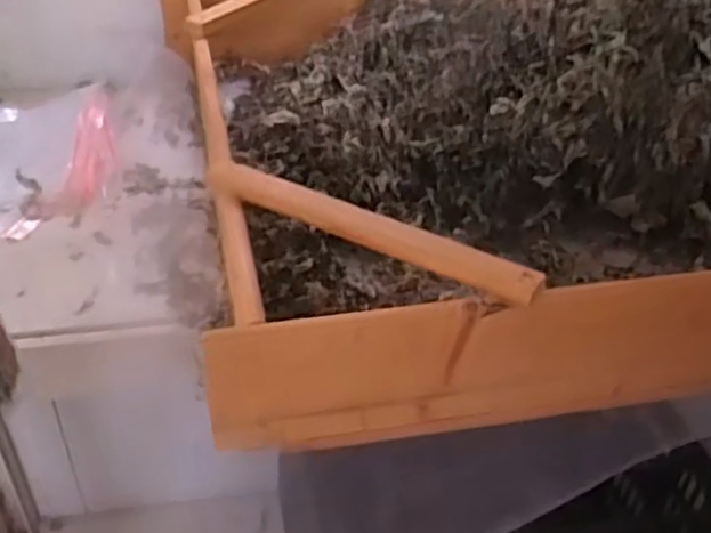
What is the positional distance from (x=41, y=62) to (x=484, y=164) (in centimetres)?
45.4

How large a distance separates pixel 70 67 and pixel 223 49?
149 mm

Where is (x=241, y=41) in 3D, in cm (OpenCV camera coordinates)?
(-11.5, -21.5, 82.1)

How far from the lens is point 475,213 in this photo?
1.934 ft

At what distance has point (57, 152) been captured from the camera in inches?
25.92

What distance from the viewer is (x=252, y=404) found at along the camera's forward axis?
1.275 feet

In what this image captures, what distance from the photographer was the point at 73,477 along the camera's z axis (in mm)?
1127

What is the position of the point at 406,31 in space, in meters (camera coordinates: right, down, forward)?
(0.042, -0.198, 0.735)

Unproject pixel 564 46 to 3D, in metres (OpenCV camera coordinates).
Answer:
(0.143, -0.148, 0.592)

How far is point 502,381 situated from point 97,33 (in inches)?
22.04

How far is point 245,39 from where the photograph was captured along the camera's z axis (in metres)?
0.821

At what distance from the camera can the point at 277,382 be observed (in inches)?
15.13

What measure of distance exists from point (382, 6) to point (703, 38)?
0.922 ft

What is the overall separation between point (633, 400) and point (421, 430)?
123mm

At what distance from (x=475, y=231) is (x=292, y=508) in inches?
28.10

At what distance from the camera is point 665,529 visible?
102.3 centimetres

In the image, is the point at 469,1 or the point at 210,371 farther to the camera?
the point at 469,1

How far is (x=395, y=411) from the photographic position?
41.3cm

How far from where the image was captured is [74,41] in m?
0.784
